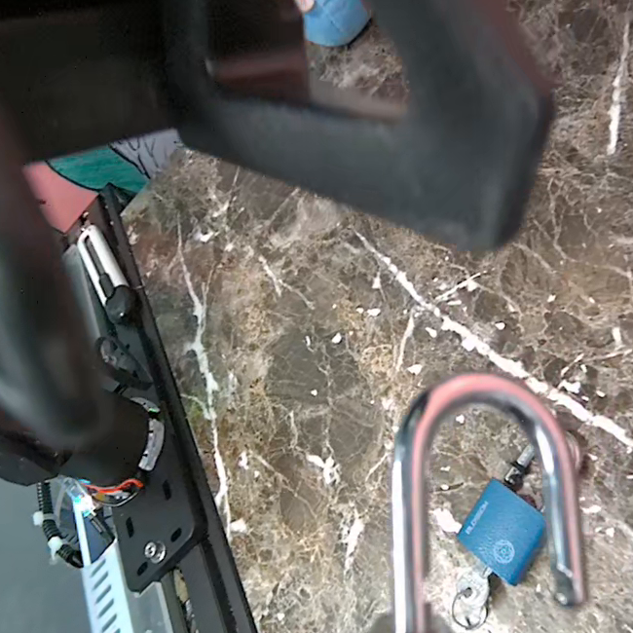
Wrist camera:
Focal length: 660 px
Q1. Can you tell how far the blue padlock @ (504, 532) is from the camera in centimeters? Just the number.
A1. 31.1

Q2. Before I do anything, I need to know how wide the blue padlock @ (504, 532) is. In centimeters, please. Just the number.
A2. 3.6

